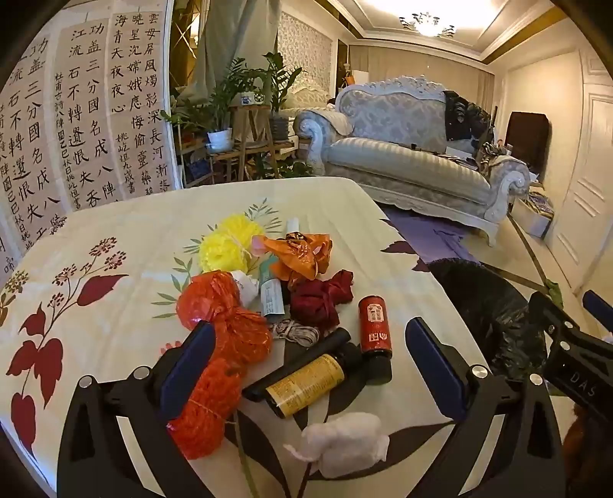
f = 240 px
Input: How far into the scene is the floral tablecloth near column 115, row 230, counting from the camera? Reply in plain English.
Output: Approximately 30 cm.
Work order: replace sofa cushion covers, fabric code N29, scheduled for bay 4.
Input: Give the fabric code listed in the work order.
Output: The fabric code is N29.
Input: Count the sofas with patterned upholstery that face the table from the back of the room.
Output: One sofa
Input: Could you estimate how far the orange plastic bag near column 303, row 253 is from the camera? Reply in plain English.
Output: Estimated at 19 cm.
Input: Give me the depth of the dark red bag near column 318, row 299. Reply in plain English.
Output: The depth is 18 cm.
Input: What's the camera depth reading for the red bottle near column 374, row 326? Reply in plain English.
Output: 17 cm.
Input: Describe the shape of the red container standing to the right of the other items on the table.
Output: A cylinder
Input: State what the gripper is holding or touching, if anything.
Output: The gripper isn't holding or touching anything.
